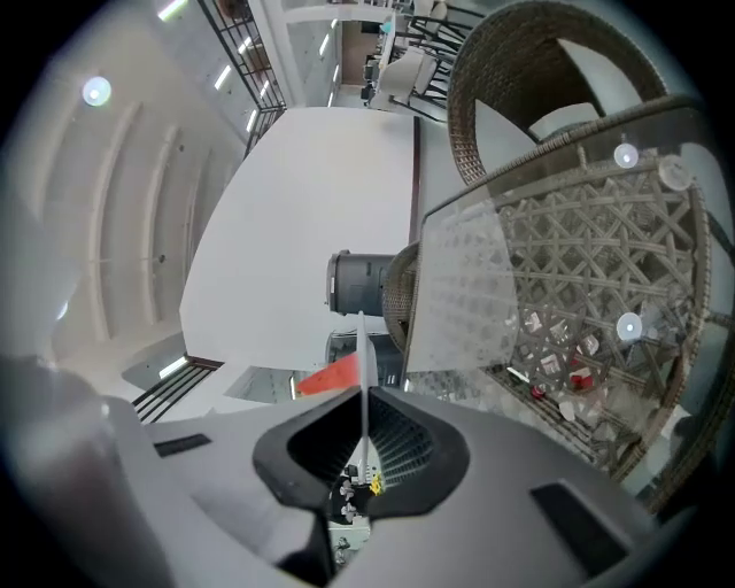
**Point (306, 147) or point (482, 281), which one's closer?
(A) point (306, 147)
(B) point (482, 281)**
B

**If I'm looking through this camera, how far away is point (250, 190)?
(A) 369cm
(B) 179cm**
B

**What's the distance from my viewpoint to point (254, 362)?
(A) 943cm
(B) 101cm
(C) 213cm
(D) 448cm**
C

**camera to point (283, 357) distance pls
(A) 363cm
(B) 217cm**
B

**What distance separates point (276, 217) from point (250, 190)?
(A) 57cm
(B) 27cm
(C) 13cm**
A

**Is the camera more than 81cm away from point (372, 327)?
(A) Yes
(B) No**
A

